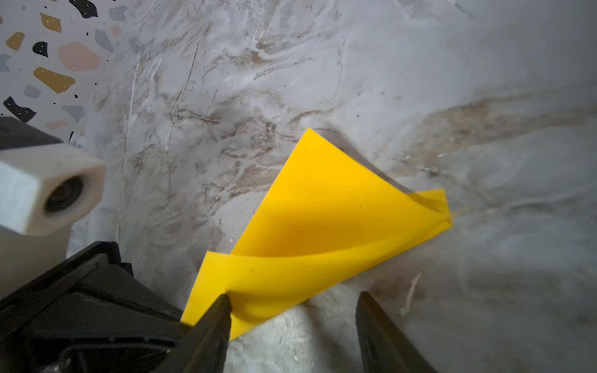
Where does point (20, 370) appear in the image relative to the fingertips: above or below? In the image, point (20, 370) is below the fingertips.
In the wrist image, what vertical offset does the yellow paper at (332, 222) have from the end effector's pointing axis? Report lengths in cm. You need 2.3cm up.
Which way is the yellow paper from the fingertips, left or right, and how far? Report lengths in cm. Roughly 2.1cm to the right for the yellow paper.
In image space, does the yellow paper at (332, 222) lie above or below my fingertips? The yellow paper at (332, 222) appears above the fingertips in the image.
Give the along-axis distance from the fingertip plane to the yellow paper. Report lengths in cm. Looks like 2.6cm.
